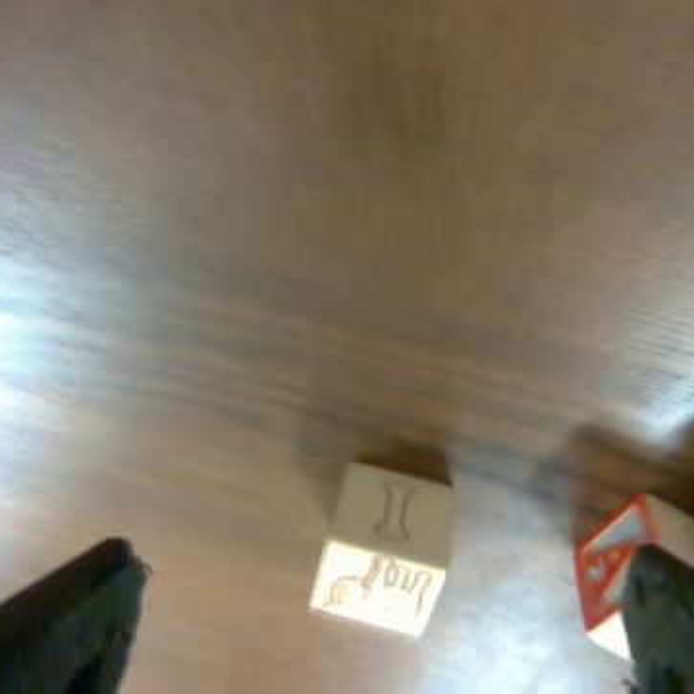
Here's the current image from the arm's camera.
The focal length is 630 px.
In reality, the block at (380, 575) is 2.9cm wide.
